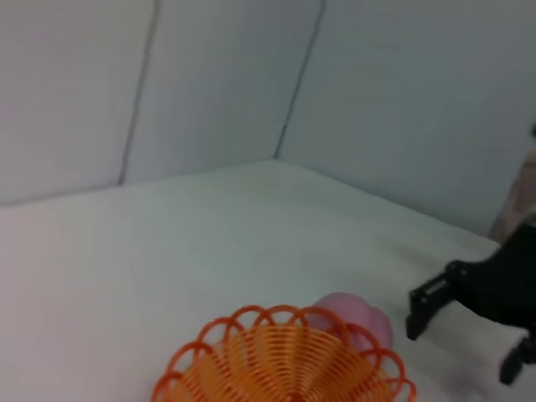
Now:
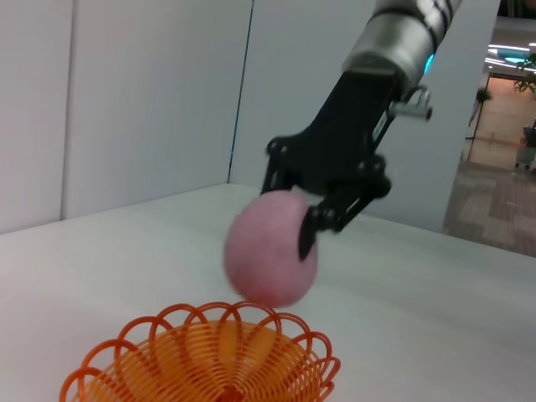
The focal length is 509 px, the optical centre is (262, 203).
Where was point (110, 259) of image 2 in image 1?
[170, 234]
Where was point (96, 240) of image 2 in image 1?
[155, 211]
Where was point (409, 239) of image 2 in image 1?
[457, 244]
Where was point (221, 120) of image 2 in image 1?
[278, 94]
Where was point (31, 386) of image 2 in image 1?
[109, 372]
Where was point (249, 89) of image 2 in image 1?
[310, 64]
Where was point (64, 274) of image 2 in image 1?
[128, 247]
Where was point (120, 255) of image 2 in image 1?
[179, 230]
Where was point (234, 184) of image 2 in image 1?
[284, 162]
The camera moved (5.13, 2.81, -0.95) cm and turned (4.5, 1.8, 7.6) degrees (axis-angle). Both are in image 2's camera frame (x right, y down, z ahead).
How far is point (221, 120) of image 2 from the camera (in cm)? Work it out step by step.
Match in image 1: (278, 94)
Lens distortion: small
With the camera's turn undone = (278, 94) rotated by (-4.5, -1.8, -7.6) degrees = (250, 135)
Shift in x = 250 - 221 = 29 px
Pixels from centre = 250 - 262 = -12 px
Depth = (focal length * move right - pixels from centre * move ahead) / shift = (509 * 5.13 - (-12) * (-0.95)) / 29 = (2611.17 - 11.4) / 29 = 2599.77 / 29 = 89.6 cm
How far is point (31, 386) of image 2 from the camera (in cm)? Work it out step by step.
Match in image 1: (109, 372)
Lens distortion: small
With the camera's turn undone = (109, 372) rotated by (-4.5, -1.8, -7.6) degrees = (114, 440)
Shift in x = 114 - 31 = 83 px
Pixels from centre = 114 - 262 = -148 px
Depth = (focal length * move right - pixels from centre * move ahead) / shift = (509 * 5.13 - (-148) * (-0.95)) / 83 = (2611.17 - 140.6) / 83 = 2470.57 / 83 = 29.8 cm
